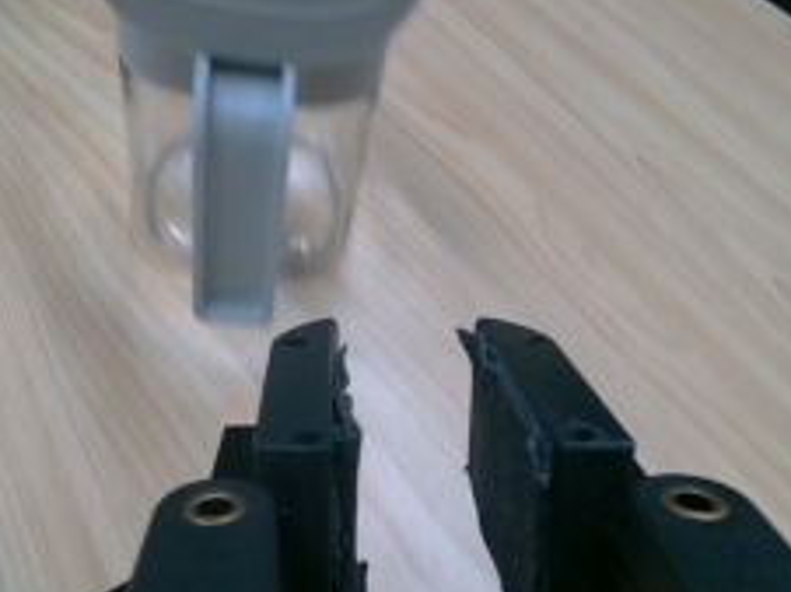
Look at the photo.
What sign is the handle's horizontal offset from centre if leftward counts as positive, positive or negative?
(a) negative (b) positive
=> (b) positive
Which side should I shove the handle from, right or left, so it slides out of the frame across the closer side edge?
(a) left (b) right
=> (b) right
